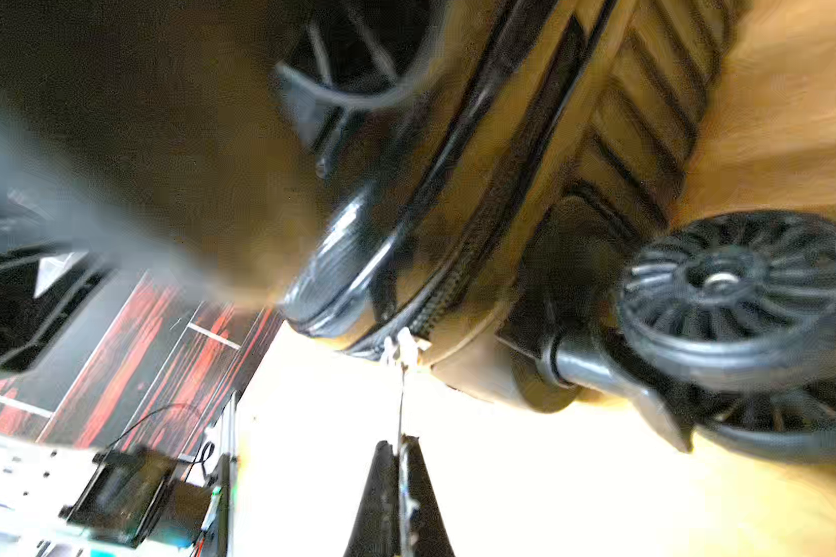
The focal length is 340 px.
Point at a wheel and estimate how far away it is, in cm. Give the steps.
Location: (743, 295)
Edge pixels: (741, 212), (741, 392)
Size in the image = 392 − 212 = 180 px
Physical size ≈ 3.8 cm
Distance = focal length × physical size / size in the image = 340 × 3.8 / 180 = 7.2 cm
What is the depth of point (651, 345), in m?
0.078
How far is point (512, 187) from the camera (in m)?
0.088
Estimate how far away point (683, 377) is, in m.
0.076
